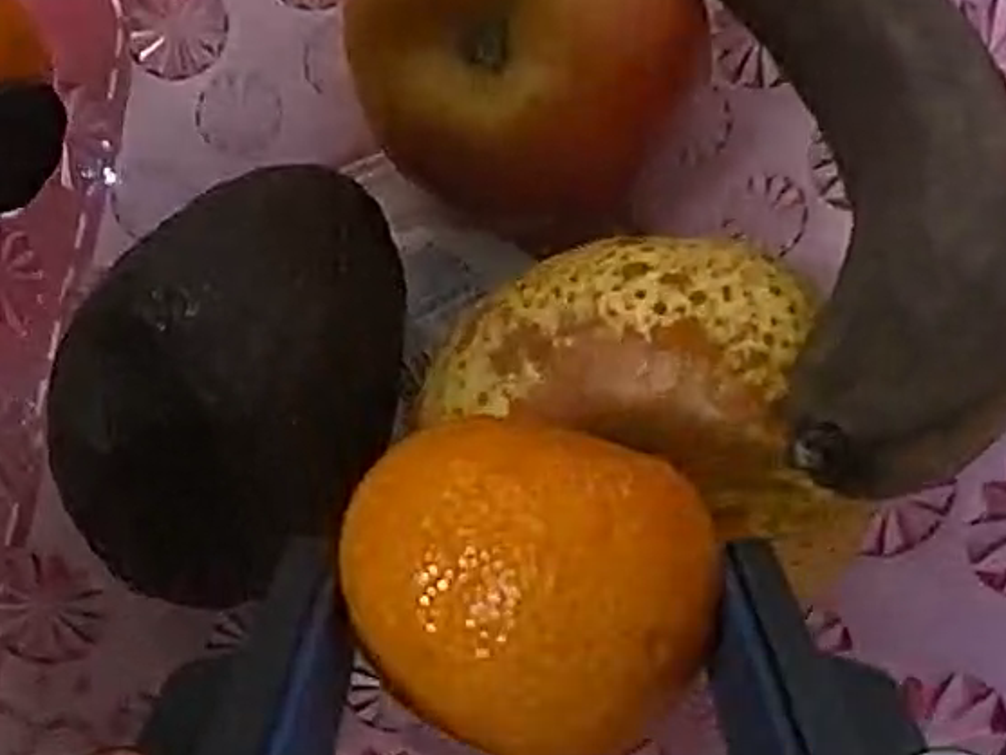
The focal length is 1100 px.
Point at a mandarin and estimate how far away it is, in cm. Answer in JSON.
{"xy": [530, 587], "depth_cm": 8.9}
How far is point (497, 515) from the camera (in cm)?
9.6
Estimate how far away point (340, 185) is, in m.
0.183
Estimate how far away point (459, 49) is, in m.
0.180
